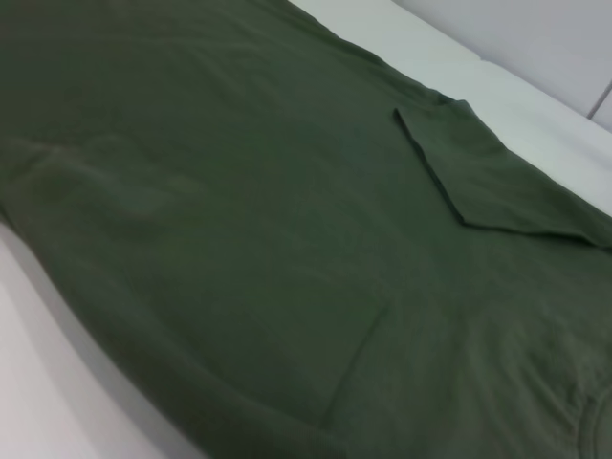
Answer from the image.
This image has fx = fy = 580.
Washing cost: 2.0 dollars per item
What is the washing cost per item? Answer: The washing cost is 2.0 dollars per item.
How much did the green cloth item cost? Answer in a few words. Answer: Can't tell from the photo.
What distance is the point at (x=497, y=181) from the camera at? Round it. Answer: 52 cm
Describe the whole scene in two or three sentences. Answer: A dark green piece of fabric, which looks like a garment, is spread across a pale, plain surface. Part of it is folded over near the right side, and there are some soft creases in the cloth. A light grey area with thin dark lines shows in the top right corner.
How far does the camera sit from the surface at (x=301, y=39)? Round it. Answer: 66 cm
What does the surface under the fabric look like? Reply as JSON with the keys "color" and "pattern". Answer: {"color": "white", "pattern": "plain"}
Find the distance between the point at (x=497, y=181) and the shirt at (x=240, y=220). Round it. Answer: 28 cm
